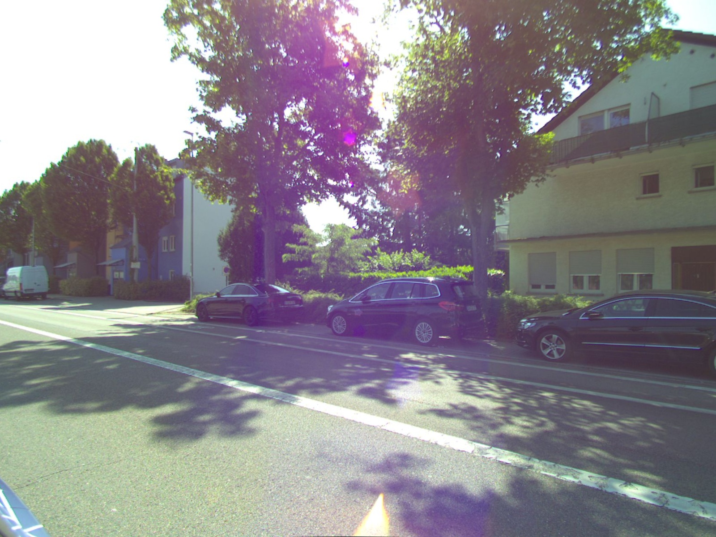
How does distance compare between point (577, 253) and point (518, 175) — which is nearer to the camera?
point (518, 175)

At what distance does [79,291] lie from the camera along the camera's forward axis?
3725cm

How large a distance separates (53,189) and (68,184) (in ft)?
5.26

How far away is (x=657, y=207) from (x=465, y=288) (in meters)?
9.87

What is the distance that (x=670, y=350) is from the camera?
7.50 meters

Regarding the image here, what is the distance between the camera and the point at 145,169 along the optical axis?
31.6 metres

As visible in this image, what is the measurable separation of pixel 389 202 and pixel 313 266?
40.8 ft

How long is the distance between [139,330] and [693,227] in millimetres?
17658

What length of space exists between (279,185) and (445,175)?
7015 mm

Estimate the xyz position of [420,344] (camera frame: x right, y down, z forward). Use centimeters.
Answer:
(149, 174, 1060)

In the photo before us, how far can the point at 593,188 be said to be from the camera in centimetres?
1799

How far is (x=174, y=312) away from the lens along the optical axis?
22.1 meters

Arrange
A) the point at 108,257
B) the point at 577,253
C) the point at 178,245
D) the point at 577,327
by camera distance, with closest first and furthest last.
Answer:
the point at 577,327
the point at 577,253
the point at 178,245
the point at 108,257

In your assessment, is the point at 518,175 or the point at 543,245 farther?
the point at 543,245

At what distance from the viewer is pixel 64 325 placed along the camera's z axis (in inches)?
561

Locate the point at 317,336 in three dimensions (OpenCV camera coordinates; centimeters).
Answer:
(-116, 188, 1263)

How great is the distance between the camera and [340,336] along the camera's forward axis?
1237 centimetres

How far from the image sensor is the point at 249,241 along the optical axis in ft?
84.7

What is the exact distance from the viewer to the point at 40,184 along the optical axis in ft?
148

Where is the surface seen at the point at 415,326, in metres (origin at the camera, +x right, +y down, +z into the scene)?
(1.40, 1.37, 10.88)

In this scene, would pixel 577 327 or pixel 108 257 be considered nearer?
pixel 577 327

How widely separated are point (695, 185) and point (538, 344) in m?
11.3

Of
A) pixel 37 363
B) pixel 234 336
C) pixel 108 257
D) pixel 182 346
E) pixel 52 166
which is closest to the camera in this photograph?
pixel 37 363
